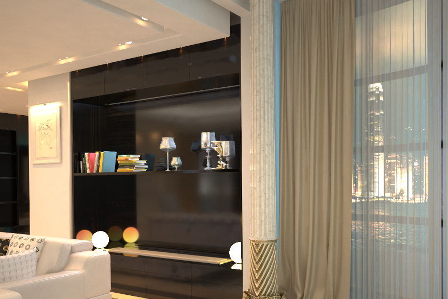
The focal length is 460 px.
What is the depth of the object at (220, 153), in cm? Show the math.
Edges: (217, 140), (219, 169)
True size ≈ 28.6 cm
Size in pixels = √((219 − 217)² + (169 − 140)²) = 29 px
Distance from the camera = focal length × true size ÷ size in pixels = 460 × 28.6 ÷ 29 = 453.7 cm
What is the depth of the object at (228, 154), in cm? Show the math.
Edges: (227, 140), (229, 168)
True size ≈ 29.8 cm
Size in pixels = √((229 − 227)² + (168 − 140)²) = 28 px
Distance from the camera = focal length × true size ÷ size in pixels = 460 × 29.8 ÷ 28 = 489.6 cm
